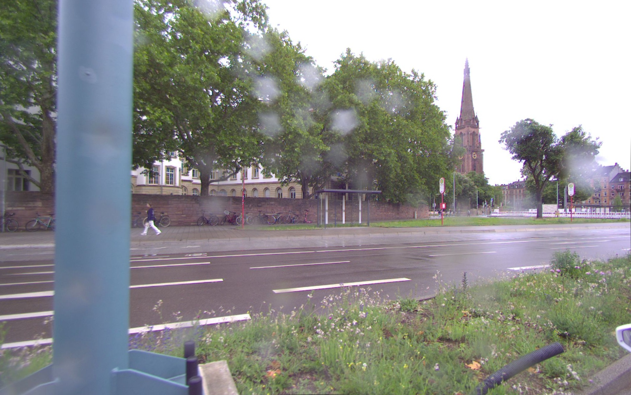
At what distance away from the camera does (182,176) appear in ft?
184

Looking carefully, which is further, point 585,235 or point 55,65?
point 585,235

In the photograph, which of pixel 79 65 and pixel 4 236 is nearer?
pixel 79 65

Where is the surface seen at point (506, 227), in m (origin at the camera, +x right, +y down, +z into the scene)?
(13.55, 1.88, 23.26)

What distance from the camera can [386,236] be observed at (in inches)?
704

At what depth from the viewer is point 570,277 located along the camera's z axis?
5271 millimetres

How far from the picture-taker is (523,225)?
78.3 ft

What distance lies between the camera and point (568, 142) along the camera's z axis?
3357 cm

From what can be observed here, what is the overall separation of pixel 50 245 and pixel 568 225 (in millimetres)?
33243

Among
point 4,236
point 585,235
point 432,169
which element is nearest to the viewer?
point 4,236

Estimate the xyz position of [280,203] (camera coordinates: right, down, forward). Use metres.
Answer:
(-3.42, 0.29, 29.40)

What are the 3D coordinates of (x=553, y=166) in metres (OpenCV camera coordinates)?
(25.28, -3.43, 34.68)

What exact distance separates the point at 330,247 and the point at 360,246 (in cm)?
138

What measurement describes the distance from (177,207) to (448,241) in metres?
18.3

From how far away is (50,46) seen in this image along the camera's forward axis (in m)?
1.46

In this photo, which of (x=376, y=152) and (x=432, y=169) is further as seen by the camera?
(x=432, y=169)

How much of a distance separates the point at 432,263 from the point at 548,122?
35.3 meters

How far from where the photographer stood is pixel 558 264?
6531mm

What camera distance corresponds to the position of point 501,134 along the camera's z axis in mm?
37182

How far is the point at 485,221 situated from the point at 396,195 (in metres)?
18.1

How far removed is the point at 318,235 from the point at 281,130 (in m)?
8.04

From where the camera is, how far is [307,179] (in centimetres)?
3434

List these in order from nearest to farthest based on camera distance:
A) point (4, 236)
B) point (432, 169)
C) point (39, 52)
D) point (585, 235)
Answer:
point (39, 52) → point (4, 236) → point (585, 235) → point (432, 169)
